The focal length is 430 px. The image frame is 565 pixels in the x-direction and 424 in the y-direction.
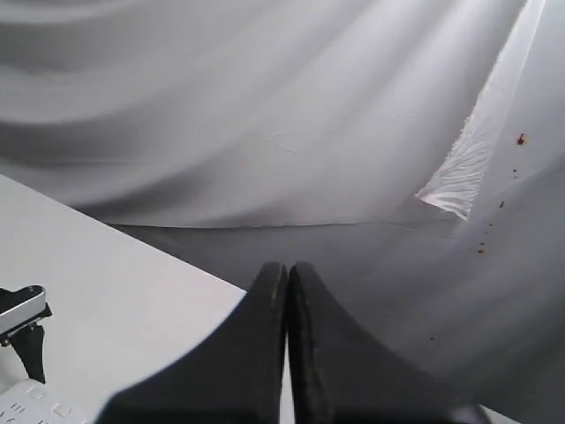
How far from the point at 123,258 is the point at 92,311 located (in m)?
0.16

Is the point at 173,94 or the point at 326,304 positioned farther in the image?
the point at 173,94

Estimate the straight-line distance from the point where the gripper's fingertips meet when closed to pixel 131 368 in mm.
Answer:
599

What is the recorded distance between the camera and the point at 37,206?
97.1 cm

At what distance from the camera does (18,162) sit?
134.6cm

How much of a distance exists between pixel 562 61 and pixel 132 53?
3.016 ft

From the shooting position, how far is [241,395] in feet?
0.18

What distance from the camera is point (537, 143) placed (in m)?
0.83

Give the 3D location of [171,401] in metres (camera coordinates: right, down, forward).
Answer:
(-0.013, 0.025, 0.054)

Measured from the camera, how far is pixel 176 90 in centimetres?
106.8

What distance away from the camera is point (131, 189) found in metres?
1.22

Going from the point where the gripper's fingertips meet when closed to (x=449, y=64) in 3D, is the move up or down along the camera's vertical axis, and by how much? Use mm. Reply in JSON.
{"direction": "up", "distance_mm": 280}

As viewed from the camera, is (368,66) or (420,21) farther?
(368,66)

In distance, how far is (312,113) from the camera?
0.96 metres

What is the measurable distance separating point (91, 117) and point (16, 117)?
28.8 centimetres

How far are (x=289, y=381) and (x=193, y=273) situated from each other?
0.30m

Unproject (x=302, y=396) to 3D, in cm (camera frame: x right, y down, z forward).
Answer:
(0.4, 3.5, 7.5)

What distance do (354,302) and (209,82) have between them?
63.6 centimetres

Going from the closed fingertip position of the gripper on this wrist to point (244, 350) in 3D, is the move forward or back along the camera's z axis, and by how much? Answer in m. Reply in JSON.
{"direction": "back", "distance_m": 0.048}

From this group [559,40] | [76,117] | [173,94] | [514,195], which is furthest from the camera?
[76,117]

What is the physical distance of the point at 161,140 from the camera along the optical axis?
113.1 cm

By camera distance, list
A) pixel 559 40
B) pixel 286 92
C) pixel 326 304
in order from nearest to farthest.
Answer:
pixel 326 304 < pixel 559 40 < pixel 286 92

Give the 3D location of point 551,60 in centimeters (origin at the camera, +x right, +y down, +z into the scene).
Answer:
(48.1, -23.8, 78.4)

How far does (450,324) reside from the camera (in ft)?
3.29

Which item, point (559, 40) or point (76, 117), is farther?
point (76, 117)

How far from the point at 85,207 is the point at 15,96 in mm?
369

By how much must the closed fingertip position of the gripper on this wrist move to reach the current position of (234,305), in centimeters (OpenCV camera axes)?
(-8.9, 17.3, 69.1)
